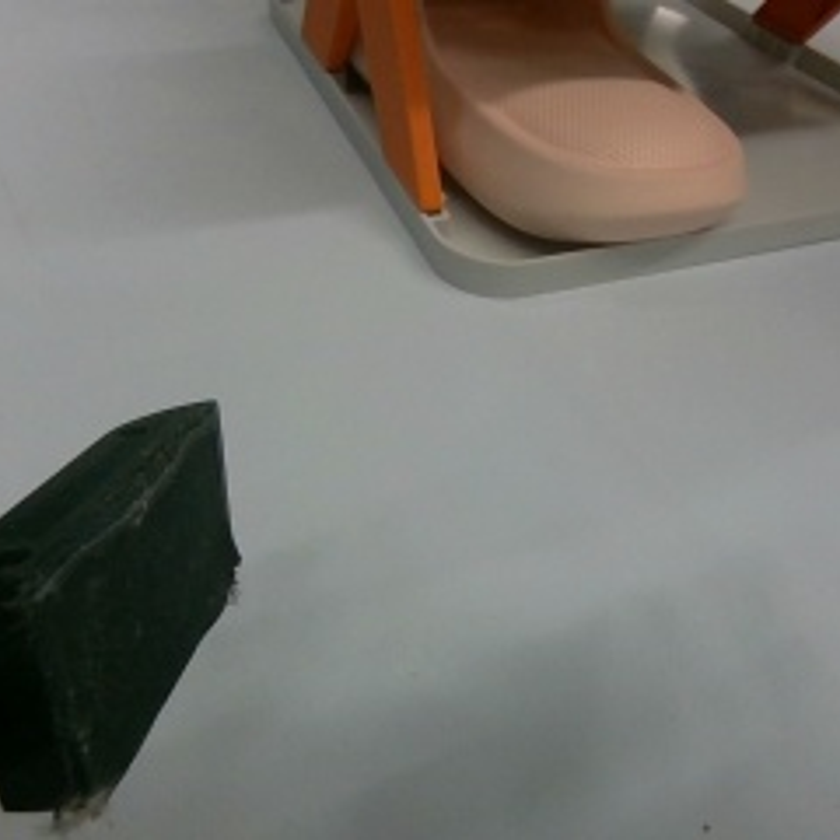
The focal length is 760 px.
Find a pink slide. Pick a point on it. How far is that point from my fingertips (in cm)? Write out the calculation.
Where the fingertips would meet: at (547, 470), depth ≈ 11.4 cm
Pink slide: at (579, 124), depth ≈ 22.3 cm
Forward = object depth - fingertip depth = 22.3 - 11.4 = 10.9 cm
Right of the fingertips ≈ 1.9 cm
Down from the fingertips ≈ -9.4 cm
Straight-line distance = sqrt(forward^2 + right^2 + down^2) = sqrt(10.9^2 + 1.9^2 + (-9.4)^2) = 14.5 cm
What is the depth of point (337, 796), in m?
0.12
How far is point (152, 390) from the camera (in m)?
0.18
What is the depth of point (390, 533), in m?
0.16
